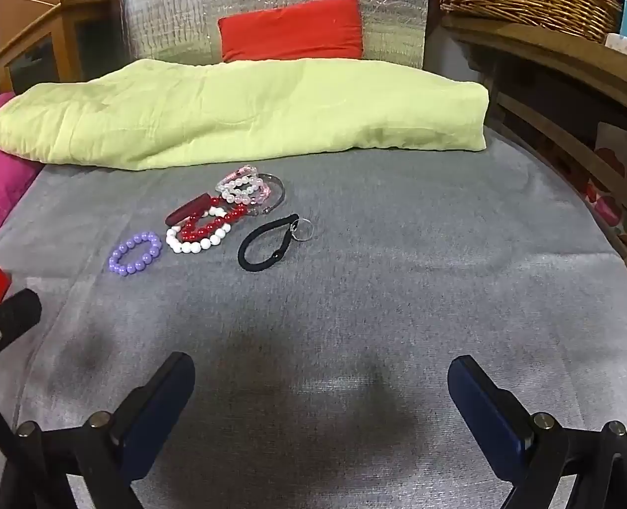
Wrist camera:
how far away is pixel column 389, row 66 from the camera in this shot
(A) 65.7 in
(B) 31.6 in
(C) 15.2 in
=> (C) 15.2 in
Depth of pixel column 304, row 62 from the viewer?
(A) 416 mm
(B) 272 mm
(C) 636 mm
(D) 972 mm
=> (A) 416 mm
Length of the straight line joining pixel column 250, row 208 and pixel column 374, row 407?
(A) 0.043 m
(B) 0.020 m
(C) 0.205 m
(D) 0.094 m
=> (C) 0.205 m
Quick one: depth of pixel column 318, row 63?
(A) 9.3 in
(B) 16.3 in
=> (B) 16.3 in
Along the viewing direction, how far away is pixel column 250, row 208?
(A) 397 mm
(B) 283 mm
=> (B) 283 mm
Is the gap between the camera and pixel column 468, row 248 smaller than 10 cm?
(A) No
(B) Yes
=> (A) No
